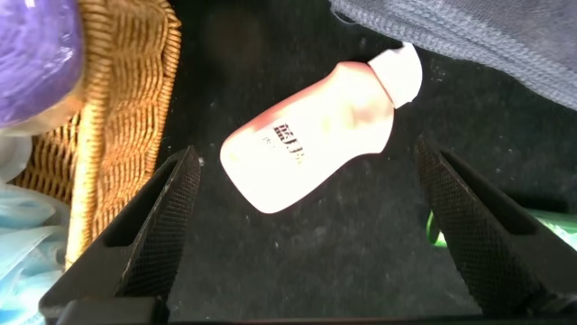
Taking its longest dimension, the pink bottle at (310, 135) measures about 113 millimeters.
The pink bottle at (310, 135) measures 45 millimeters across.
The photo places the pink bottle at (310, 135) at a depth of 150 millimeters.
